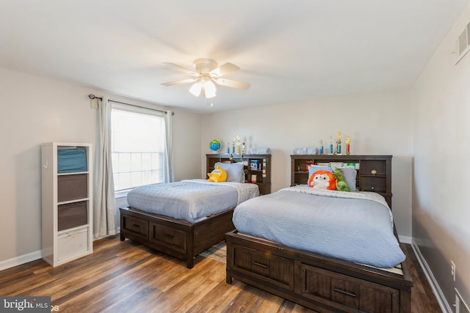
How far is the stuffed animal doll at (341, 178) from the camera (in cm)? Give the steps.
Endpoints: (334, 167), (346, 191)
True size ~ 40.3 cm
Size in pixels = sqrt((346 - 334)**2 + (191 - 167)**2) = 27 px
Focal length ~ 220 px
Depth = focal length * true size / size in pixels = 220 * 40.3 / 27 = 328.4 cm
